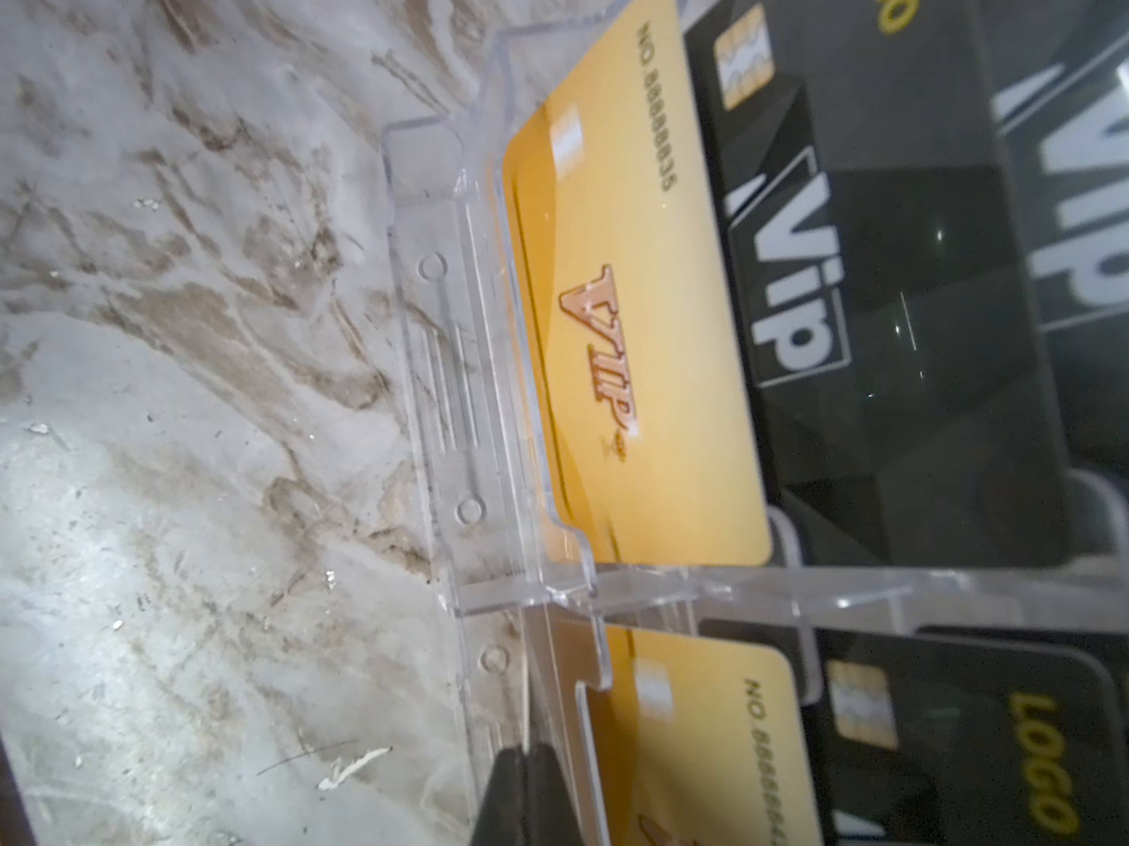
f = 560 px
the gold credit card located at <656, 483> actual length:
8.7 cm
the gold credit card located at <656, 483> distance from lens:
9.7 cm
